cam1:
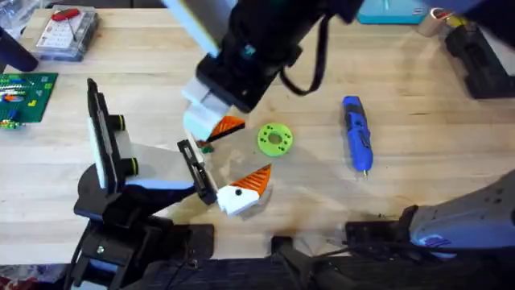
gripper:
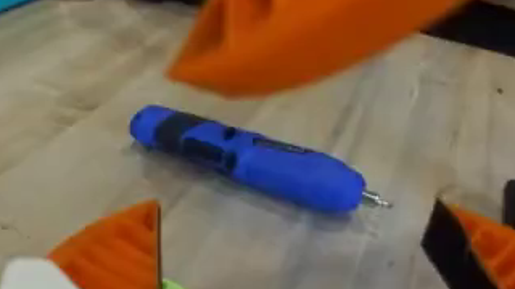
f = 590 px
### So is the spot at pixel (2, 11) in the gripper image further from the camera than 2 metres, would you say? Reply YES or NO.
NO

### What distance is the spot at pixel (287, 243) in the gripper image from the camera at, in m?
0.460

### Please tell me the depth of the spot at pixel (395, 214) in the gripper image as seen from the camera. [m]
0.526

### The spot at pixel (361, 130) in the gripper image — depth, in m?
0.652

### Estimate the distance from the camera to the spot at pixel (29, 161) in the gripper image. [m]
0.485

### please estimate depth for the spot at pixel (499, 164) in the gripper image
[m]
0.643

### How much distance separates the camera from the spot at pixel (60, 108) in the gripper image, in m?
0.576

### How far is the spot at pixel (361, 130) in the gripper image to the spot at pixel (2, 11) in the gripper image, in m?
0.500

